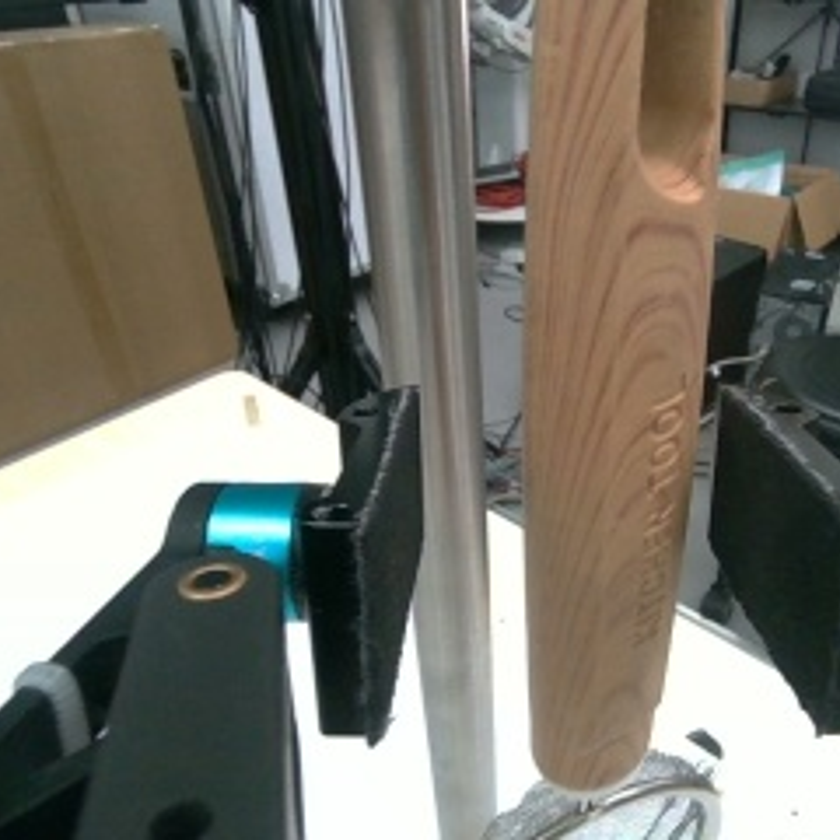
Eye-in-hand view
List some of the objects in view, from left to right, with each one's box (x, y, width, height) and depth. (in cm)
1. metal pole: [343, 0, 154, 836], 11.1 cm
2. cardboard box: [724, 70, 74, 38], 287.5 cm

